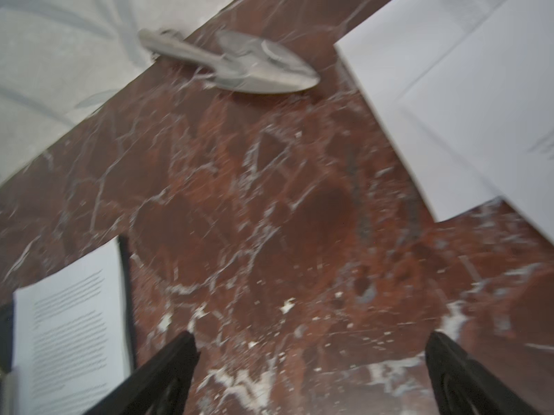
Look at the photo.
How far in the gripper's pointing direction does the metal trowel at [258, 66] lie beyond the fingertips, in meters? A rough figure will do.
It's 0.25 m.
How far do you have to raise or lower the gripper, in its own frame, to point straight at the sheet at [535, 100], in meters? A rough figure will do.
The up/down offset of the sheet at [535, 100] from the tool axis, in the tool frame, is 0.08 m up.
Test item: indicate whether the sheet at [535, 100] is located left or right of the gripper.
Easy: right.
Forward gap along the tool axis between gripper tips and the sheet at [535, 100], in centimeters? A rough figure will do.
Looks like 14 cm.
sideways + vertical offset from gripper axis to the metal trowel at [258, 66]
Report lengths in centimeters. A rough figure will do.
Go 5 cm to the left and 10 cm up.
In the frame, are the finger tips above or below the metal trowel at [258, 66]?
The finger tips appear below the metal trowel at [258, 66] in the frame.
